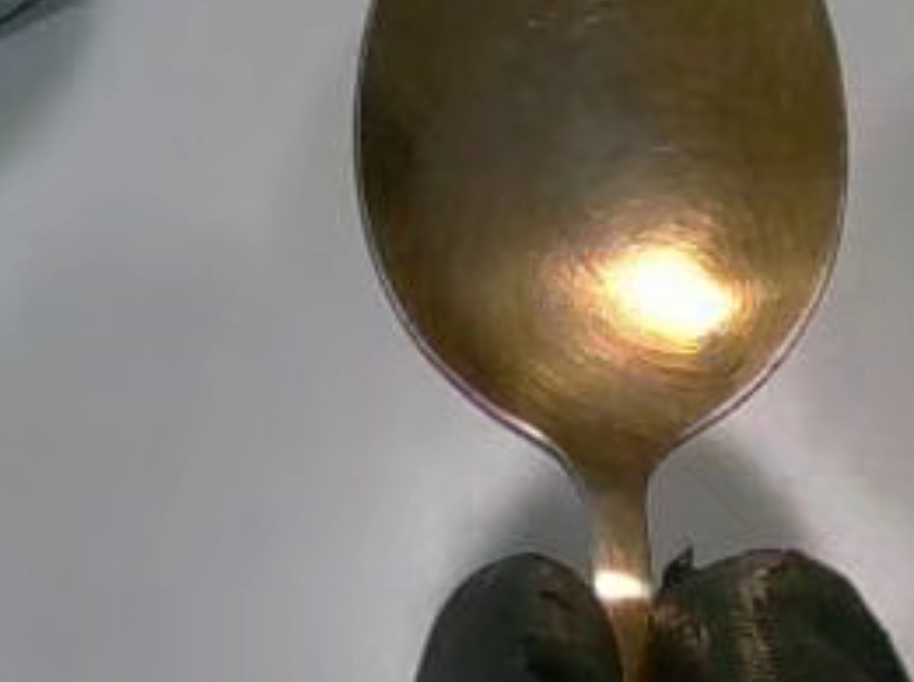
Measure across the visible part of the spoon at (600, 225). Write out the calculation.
Actual span ≈ 4.0 cm
Opposite edges: (365, 225), (835, 225)
Span in the image = 835 - 365 = 470 px
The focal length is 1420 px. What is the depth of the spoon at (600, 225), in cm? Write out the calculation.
Depth = focal length * actual span / span in the image = 1420 * 4.0 / 470 = 12.1 cm
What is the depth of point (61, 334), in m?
0.179
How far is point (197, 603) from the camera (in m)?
0.156
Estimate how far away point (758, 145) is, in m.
0.119
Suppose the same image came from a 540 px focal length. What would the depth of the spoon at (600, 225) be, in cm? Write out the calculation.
Depth = focal length * actual span / span in the image = 540 * 4.0 / 470 = 4.6 cm
